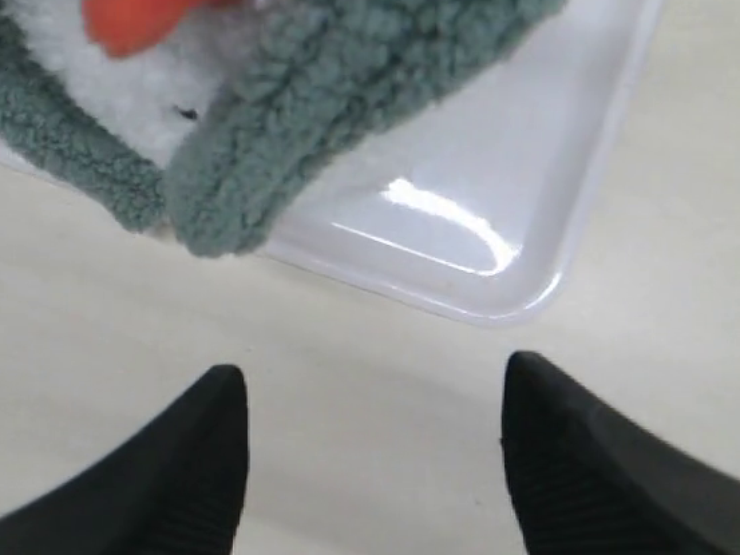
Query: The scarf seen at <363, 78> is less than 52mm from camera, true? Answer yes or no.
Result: no
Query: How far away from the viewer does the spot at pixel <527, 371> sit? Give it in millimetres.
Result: around 108mm
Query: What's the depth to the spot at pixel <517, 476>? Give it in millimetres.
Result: around 113mm
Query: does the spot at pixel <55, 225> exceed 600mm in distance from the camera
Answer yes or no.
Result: no
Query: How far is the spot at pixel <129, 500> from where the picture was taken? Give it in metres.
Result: around 0.073m
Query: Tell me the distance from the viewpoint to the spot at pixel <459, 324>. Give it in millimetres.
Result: around 272mm
